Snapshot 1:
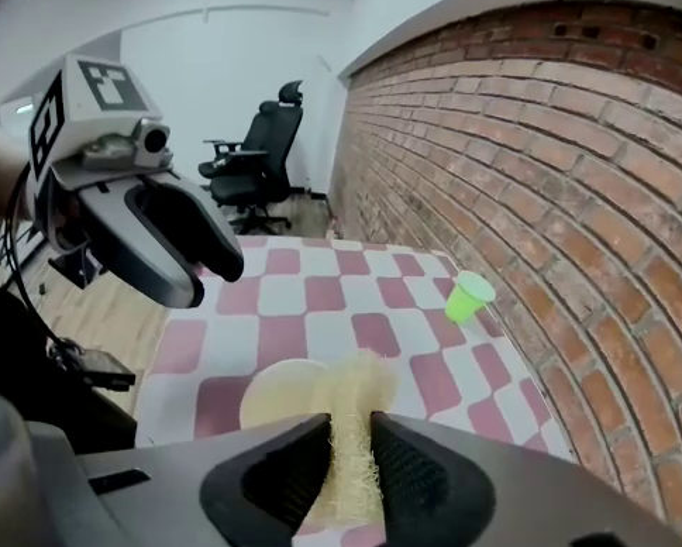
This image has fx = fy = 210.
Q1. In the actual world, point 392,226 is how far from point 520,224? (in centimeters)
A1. 60.6

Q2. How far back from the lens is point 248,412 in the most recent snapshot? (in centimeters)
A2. 12.2

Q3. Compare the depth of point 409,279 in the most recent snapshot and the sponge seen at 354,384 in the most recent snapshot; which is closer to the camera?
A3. sponge seen at 354,384 in the most recent snapshot

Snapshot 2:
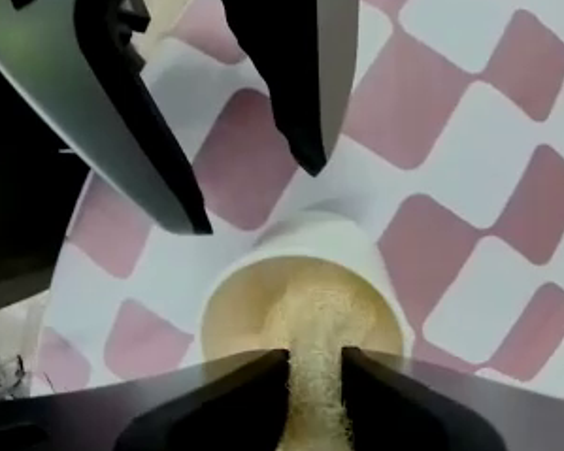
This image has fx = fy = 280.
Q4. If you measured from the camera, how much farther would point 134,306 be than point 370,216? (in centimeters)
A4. 3.4

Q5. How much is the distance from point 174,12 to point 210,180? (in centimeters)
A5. 14.5

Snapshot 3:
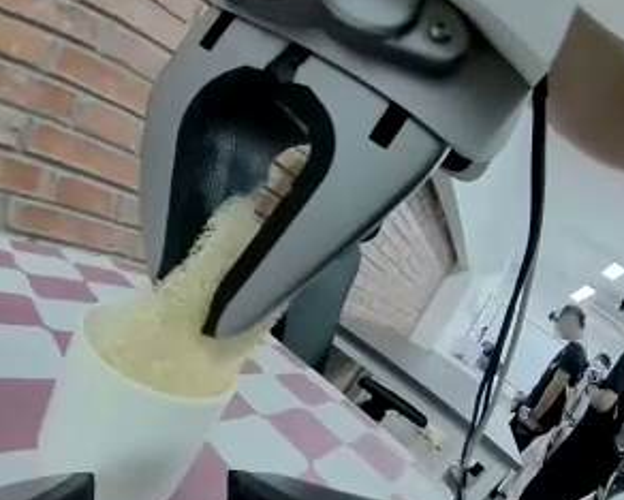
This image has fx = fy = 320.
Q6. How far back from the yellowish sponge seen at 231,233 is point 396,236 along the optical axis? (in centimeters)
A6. 147.1

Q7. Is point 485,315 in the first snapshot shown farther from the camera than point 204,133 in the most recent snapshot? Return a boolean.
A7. true

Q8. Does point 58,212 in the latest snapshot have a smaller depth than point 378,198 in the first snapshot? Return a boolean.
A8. true

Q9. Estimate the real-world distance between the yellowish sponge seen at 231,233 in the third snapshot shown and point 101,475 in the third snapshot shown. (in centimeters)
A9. 12.0

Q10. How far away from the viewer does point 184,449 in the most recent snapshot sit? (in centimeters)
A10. 11.4

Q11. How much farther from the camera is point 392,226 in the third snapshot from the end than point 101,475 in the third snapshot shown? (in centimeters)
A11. 84.8

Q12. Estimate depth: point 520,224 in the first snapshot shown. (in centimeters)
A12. 36.2

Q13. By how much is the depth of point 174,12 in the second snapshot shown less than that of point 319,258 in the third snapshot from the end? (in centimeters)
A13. 24.5

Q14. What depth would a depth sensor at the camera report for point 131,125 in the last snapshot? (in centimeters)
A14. 47.0

